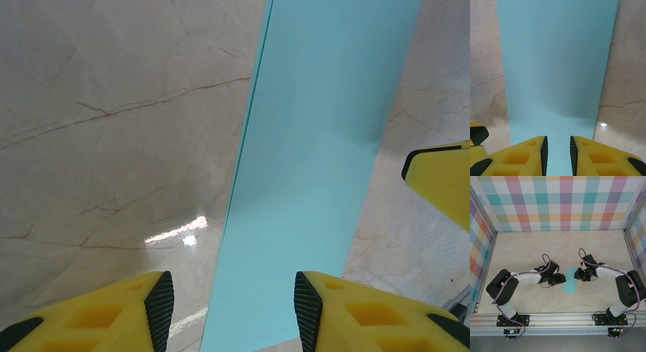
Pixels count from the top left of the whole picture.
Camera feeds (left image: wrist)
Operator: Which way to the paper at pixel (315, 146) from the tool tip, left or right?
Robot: right
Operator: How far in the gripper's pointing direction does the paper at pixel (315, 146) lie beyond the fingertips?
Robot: 2.3in
